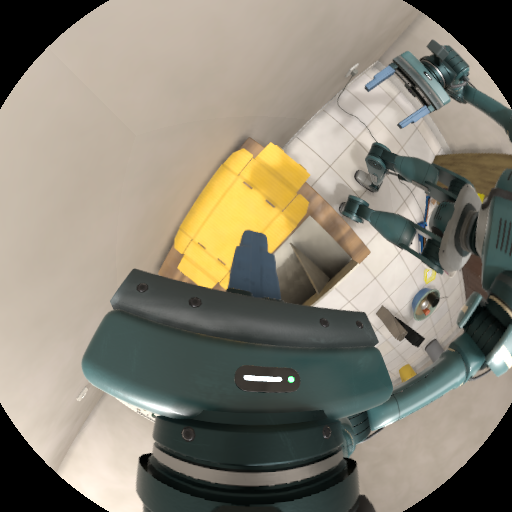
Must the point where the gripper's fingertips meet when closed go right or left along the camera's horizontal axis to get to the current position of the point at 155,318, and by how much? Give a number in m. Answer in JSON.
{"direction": "left", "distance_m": 0.029}

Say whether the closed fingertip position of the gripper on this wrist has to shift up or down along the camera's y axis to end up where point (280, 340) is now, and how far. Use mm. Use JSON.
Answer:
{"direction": "down", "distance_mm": 41}

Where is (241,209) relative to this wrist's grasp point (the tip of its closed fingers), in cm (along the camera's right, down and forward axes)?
(-3.3, -10.1, 27.2)

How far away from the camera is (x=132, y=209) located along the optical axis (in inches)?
8.19

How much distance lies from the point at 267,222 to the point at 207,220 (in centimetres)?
15.5

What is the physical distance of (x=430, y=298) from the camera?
1.086 meters

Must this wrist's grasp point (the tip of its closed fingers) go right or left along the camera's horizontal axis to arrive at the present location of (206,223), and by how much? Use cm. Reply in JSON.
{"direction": "left", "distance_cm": 12.7}

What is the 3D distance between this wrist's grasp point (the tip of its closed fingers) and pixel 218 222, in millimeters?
314

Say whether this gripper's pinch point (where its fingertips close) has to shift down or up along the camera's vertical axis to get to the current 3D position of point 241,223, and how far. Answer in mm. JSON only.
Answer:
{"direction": "up", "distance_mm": 68}

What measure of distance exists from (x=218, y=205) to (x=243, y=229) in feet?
0.289

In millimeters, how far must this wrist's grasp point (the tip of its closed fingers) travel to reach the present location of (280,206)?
285

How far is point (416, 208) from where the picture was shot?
0.975 metres

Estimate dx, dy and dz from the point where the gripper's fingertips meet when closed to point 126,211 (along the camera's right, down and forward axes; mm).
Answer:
(-178, -49, 45)

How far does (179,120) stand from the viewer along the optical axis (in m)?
0.155

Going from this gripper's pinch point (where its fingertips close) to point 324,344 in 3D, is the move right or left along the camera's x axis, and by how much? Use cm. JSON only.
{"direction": "right", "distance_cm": 2.8}

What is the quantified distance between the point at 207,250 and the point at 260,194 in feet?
0.678

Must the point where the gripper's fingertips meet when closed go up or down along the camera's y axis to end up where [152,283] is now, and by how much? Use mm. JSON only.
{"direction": "down", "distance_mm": 23}

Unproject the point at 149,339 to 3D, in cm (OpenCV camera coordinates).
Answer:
(-3.0, 2.4, 4.0)

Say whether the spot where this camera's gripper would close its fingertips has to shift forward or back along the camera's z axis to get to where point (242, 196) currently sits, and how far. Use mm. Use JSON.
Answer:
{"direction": "forward", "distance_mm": 260}

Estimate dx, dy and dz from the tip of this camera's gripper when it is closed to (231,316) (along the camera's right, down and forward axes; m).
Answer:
(-0.005, 0.033, -0.095)
